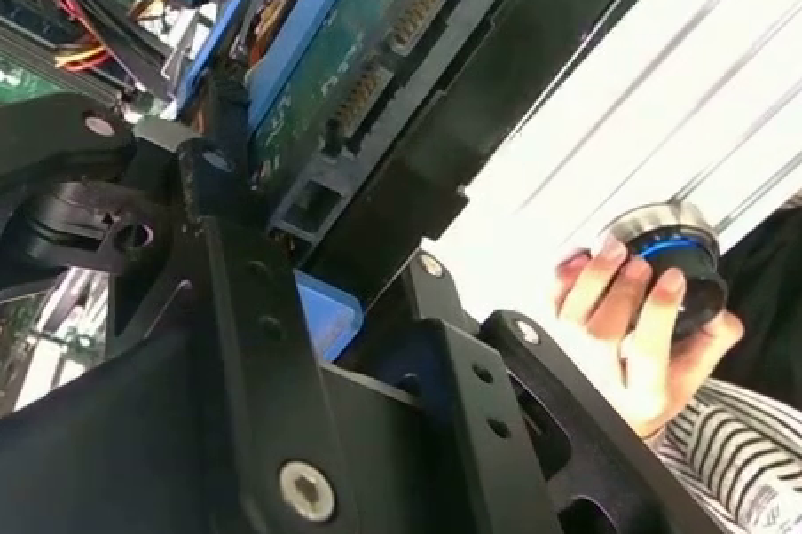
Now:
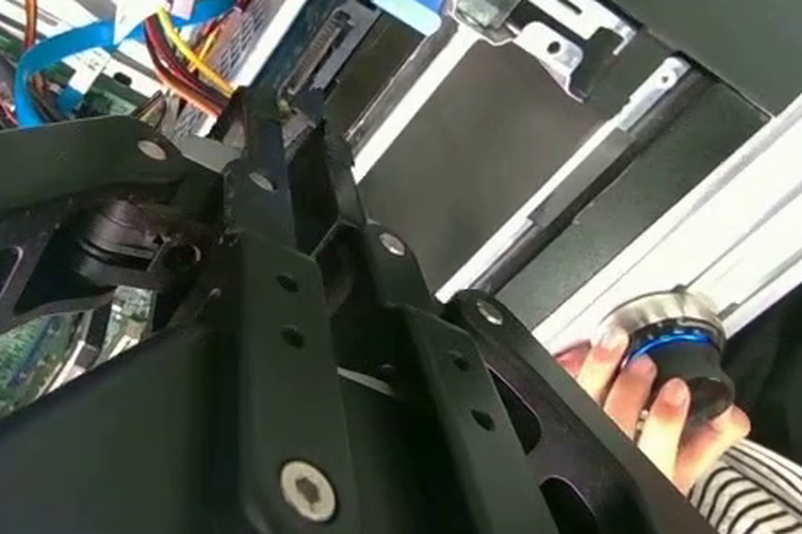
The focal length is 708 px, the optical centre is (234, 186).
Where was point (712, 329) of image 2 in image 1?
[706, 237]
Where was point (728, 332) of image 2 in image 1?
[722, 247]
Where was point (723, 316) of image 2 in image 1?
[717, 231]
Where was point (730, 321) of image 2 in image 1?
[724, 236]
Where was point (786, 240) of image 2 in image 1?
[778, 150]
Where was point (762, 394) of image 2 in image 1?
[765, 346]
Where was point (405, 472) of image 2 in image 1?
on the gripper
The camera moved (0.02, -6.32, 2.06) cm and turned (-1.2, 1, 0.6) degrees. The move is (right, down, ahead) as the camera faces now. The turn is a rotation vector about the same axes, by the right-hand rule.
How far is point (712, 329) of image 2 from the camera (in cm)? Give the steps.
Same point in image 1: (706, 237)
Lens distortion: small
Without the rotation = (706, 237) rotated by (1.2, -1, -0.6) degrees = (688, 217)
Shift in y = 217 - 329 = -112 px
Pixels from centre = 217 - 186 = 31 px
Depth = (focal length * move down - pixels from centre * move ahead) / shift = (708 * (-6.32) - 31 * 2.06) / (-112) = (-4474.56 - 63.86) / (-112) = -4538.42 / (-112) = 40.5 cm
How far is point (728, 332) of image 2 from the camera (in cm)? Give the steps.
Same point in image 1: (722, 247)
Lens distortion: too large to triangulate
Depth by eye ~ 43.1 cm
